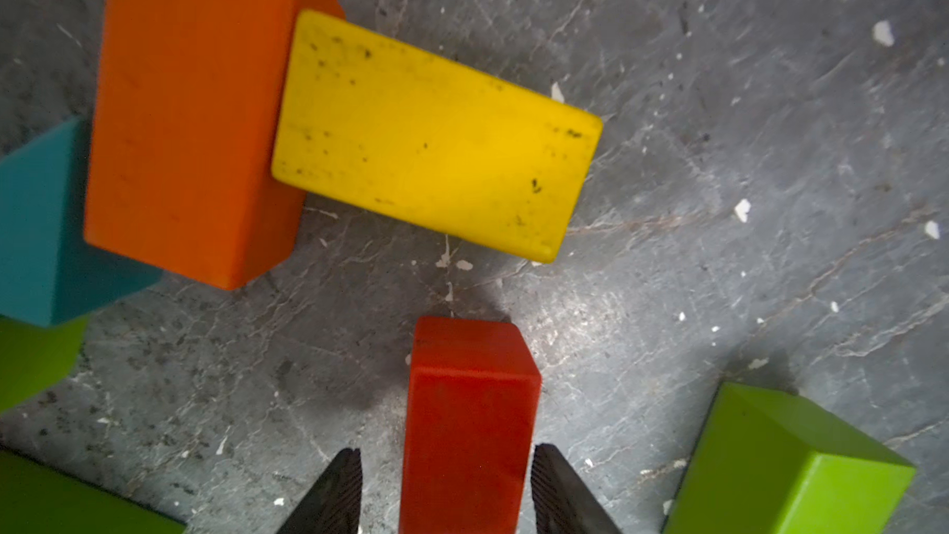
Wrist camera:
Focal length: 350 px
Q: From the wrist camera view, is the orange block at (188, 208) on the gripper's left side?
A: yep
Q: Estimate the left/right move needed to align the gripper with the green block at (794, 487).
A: right: 8.8 centimeters
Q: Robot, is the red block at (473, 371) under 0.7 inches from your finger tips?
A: nope
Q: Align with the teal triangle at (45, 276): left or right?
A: left
